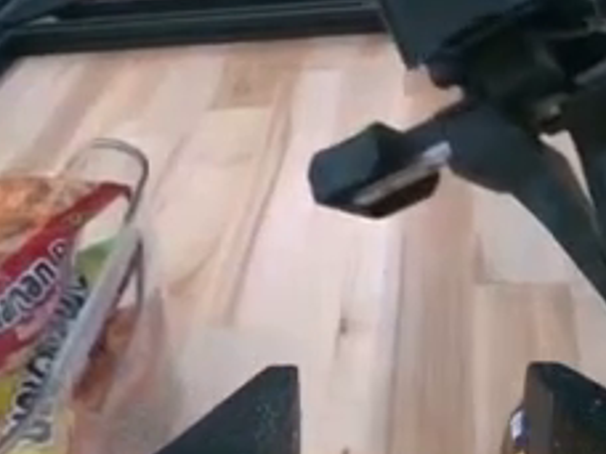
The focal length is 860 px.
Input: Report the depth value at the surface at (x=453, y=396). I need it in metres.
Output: Around 0.349 m.
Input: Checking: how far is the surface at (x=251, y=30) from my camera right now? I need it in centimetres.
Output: 67.1 cm or so.
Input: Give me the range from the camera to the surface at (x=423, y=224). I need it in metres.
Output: Close to 0.448 m.
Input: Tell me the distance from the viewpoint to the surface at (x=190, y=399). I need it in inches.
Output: Around 14.6 in.
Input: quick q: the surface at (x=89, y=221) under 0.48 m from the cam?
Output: yes
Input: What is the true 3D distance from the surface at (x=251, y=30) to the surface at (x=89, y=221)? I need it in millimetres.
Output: I get 382 mm.
